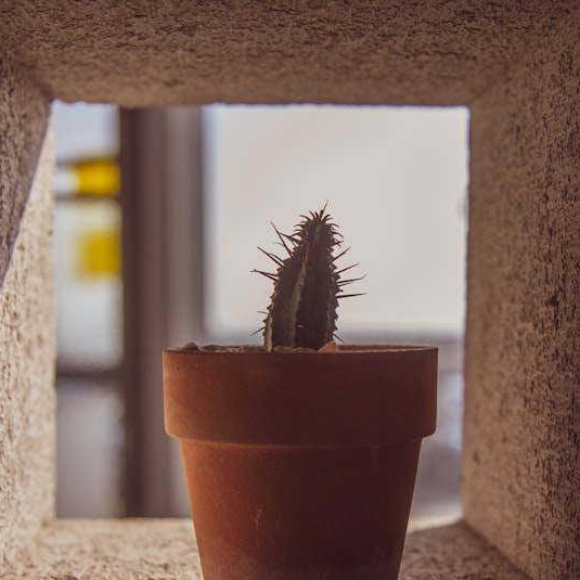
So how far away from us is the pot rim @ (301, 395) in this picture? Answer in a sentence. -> The camera's distance to the pot rim @ (301, 395) comes out to 314 millimeters.
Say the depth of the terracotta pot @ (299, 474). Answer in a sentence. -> From where the picture was taken, the terracotta pot @ (299, 474) is about 318 millimeters away.
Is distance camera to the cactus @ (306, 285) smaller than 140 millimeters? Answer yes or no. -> No.
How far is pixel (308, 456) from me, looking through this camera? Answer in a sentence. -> The distance between the lens and pixel (308, 456) is 317 millimeters.
